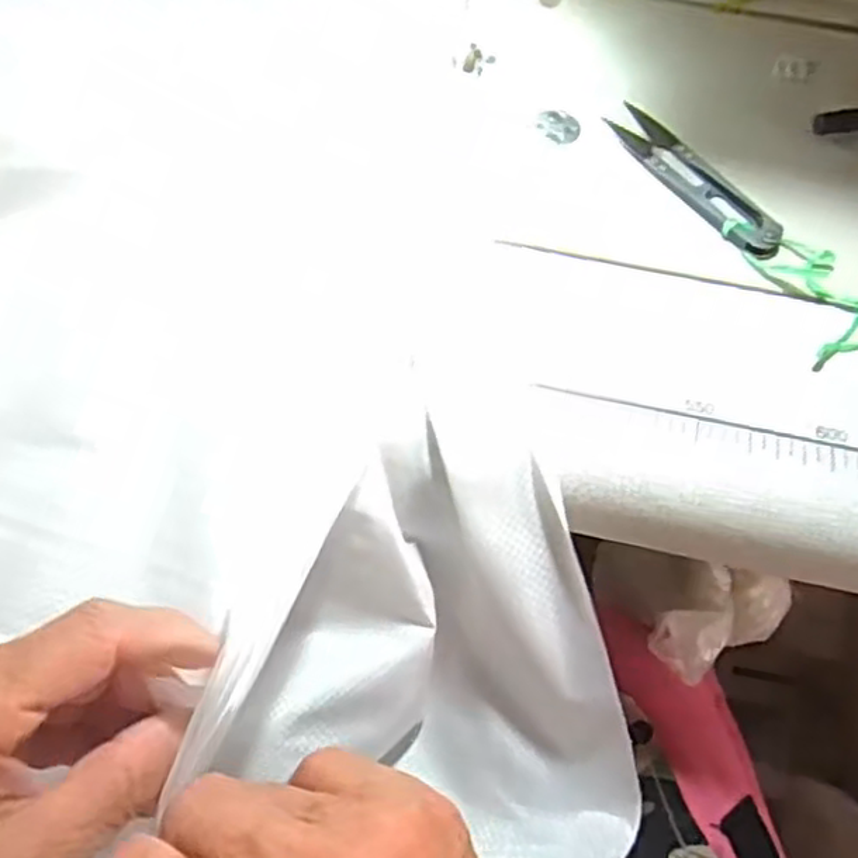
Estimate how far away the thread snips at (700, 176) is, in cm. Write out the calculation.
Edges: (606, 119), (770, 258)
Physical size ≈ 9.4 cm
Apparent size = √((770 − 606)² + (258 − 119)²) = 215 px
Focal length ≈ 860 px
Distance = focal length × physical size ÷ apparent size = 860 × 9.4 ÷ 215 = 37.6 cm
